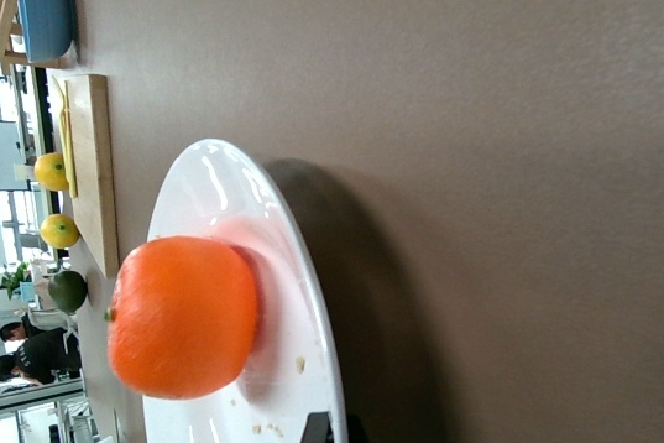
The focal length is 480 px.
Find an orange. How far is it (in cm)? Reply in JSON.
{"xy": [184, 301], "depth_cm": 18.6}
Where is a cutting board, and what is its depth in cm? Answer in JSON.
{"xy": [88, 90], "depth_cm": 50.9}
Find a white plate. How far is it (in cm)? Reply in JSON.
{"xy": [217, 193], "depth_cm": 21.1}
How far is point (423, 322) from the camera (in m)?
0.142
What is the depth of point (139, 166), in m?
0.416
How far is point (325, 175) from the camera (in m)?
0.176
